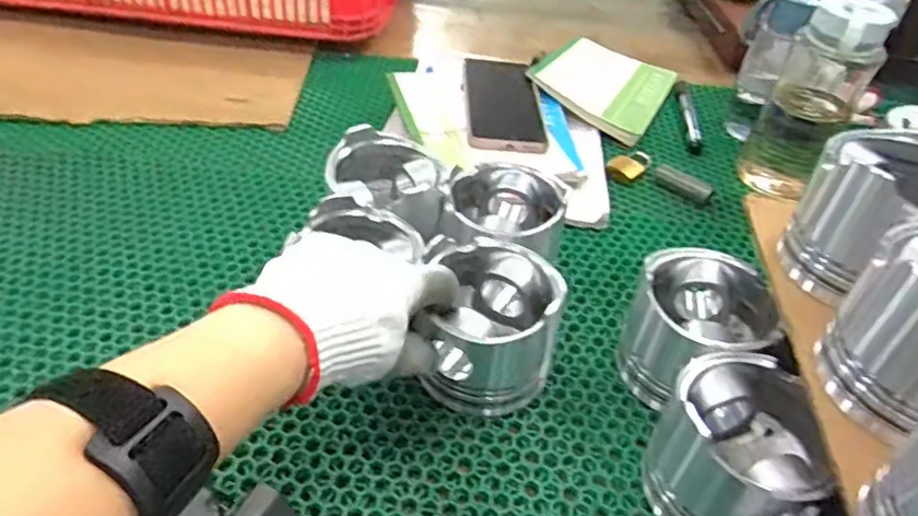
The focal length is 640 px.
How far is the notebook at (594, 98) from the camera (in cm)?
77.8
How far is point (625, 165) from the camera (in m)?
0.649
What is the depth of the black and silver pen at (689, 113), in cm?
74.8
